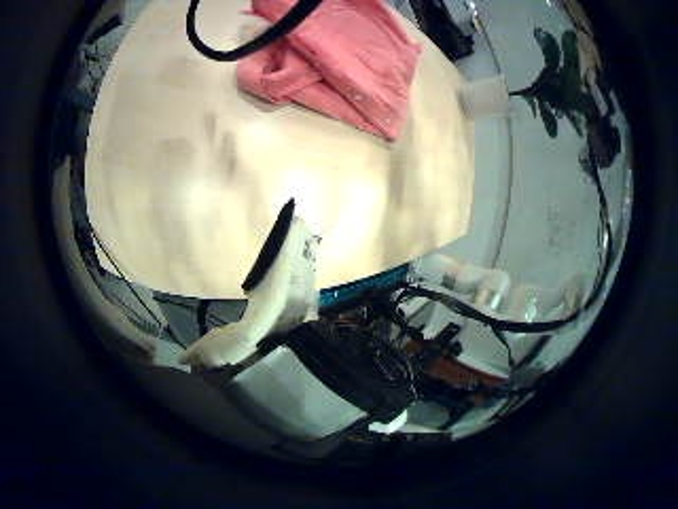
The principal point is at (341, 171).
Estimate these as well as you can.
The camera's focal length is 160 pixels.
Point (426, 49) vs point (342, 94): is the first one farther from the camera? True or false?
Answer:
True
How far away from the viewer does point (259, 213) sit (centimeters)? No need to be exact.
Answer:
21 centimeters.
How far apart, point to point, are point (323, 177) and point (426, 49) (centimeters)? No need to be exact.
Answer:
Approximately 56 centimeters.
